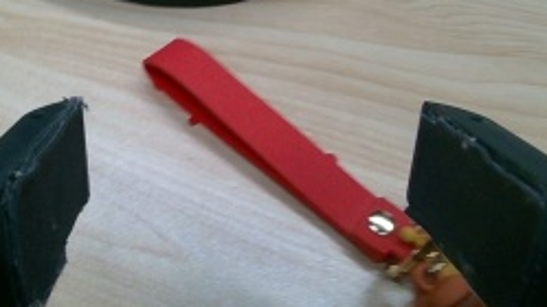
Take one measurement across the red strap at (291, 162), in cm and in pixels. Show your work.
True size ≈ 10.4 cm
Opposite edges: (156, 52), (404, 254)
Size in the image = sqrt((404 - 156)^2 + (254 - 52)^2) = 320 px
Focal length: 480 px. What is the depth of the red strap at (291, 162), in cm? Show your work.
Distance from the camera = focal length * true size / size in the image = 480 * 10.4 / 320 = 15.6 cm
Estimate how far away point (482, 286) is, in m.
0.079
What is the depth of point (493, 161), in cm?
7.7
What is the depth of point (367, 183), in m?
0.154
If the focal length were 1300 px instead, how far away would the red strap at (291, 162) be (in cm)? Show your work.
Distance from the camera = focal length * true size / size in the image = 1300 * 10.4 / 320 = 42.2 cm
